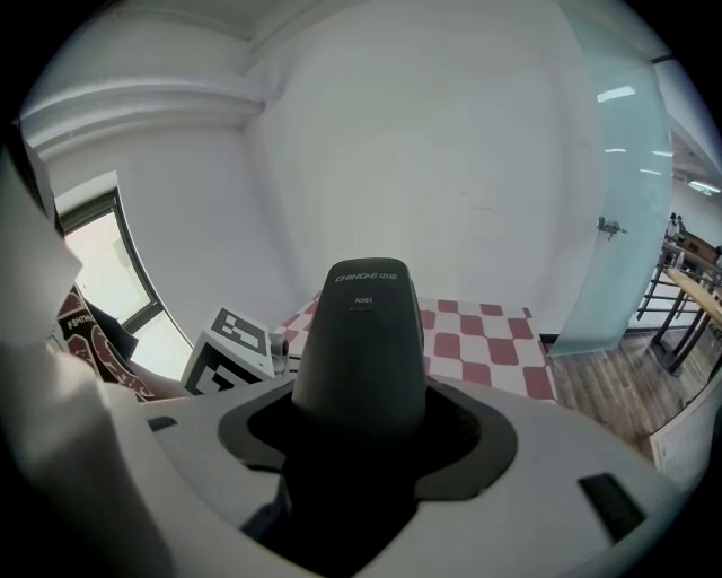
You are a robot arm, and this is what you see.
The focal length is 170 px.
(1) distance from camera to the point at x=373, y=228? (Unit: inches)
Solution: The camera is 42.4 inches from the point at x=373, y=228.
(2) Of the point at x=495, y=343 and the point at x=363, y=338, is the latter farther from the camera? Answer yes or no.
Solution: No
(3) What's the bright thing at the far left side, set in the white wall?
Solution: It's a window with a dark frame.
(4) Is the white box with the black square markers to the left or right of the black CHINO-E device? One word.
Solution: Left
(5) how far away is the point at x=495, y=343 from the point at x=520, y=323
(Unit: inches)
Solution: About 5.1 inches apart.
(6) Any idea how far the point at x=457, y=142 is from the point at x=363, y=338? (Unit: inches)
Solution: Somewhere around 42.1 inches.
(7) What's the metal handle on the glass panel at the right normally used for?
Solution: opening and closing the door
